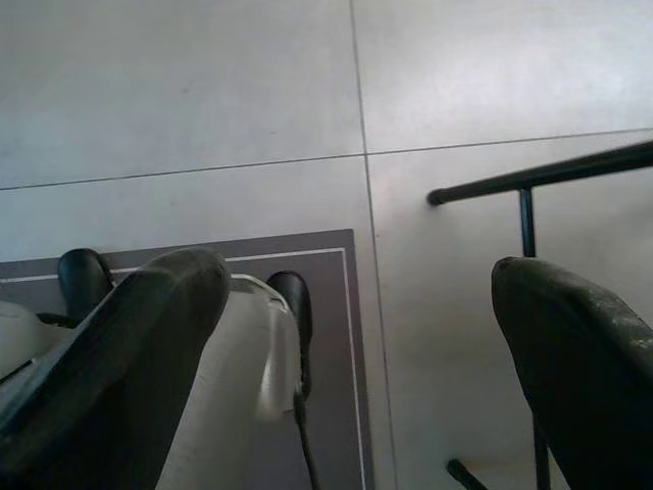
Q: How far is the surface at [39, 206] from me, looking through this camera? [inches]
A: 24.6 inches
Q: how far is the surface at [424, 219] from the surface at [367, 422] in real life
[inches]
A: 13.0 inches
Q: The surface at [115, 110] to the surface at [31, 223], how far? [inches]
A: 8.6 inches
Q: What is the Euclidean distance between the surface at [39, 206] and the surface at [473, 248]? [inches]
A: 26.1 inches
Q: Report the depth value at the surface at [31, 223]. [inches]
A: 24.7 inches
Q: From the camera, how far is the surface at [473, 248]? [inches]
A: 24.6 inches
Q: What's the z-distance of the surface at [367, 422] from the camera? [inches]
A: 25.7 inches
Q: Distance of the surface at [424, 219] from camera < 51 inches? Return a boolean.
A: true
